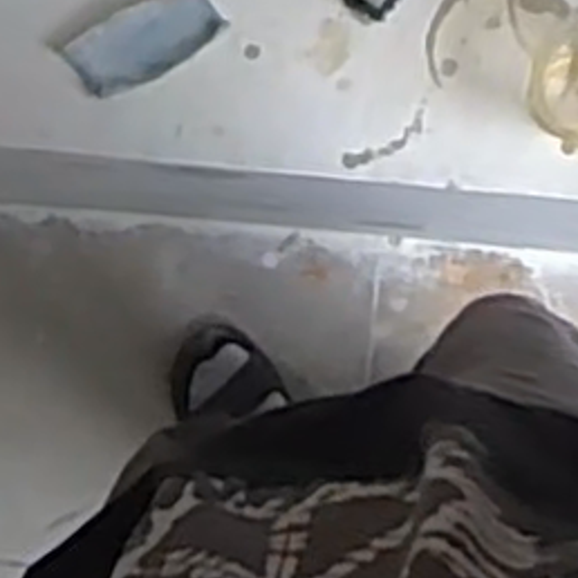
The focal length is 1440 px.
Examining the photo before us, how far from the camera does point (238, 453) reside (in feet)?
1.931

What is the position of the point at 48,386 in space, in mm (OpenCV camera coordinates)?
(-256, 104, 1536)

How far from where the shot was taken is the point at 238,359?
4.825 feet

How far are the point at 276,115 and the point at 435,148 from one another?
107 millimetres

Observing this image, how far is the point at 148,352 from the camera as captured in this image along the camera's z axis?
1.542 metres

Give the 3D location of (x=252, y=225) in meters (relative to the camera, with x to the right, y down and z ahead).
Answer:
(-0.039, -0.068, 1.538)

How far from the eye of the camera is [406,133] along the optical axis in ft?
3.147

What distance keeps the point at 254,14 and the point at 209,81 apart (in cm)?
5.5

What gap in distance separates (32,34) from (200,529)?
592 millimetres

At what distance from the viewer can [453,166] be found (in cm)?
95.6

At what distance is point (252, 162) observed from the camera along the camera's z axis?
3.164 feet

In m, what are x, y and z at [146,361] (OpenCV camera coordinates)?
(-0.152, 0.077, 1.542)

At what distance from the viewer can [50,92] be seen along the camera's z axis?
3.118ft

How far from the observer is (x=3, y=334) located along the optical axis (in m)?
1.525

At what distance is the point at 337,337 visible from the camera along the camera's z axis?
4.992 ft

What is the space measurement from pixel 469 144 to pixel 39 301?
0.696 metres
